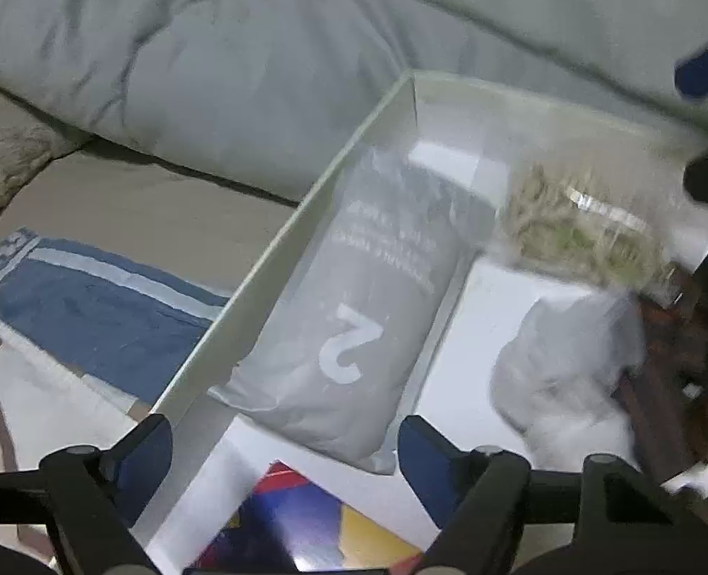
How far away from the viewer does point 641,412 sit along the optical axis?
0.175 meters

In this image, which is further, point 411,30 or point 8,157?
point 8,157

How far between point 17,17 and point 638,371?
1.698 ft

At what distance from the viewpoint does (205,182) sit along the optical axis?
0.398 meters

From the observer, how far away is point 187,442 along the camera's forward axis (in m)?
0.197

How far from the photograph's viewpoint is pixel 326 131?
12.32 inches

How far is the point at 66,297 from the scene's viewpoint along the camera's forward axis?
295 millimetres

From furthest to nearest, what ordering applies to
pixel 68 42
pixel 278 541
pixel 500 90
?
pixel 68 42, pixel 500 90, pixel 278 541

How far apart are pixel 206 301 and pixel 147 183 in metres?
0.177

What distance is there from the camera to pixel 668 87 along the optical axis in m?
0.230

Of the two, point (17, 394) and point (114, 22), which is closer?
point (17, 394)

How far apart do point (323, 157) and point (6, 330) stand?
22.9 centimetres

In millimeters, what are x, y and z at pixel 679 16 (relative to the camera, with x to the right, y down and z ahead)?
(182, -146, 219)

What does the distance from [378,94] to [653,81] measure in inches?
6.37

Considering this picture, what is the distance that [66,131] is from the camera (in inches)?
18.39

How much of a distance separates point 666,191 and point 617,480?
0.218 meters

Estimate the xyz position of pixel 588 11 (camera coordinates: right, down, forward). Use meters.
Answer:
(0.134, -0.151, 0.242)

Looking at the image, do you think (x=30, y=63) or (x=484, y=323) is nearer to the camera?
(x=484, y=323)

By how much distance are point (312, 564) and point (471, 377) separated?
10.0 centimetres

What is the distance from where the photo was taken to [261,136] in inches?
12.96

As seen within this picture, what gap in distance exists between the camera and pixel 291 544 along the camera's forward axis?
0.554 feet

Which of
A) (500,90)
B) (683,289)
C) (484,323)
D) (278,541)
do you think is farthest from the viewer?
(500,90)

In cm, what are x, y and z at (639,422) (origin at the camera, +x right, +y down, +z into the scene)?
(11.0, 4.9, 17.5)
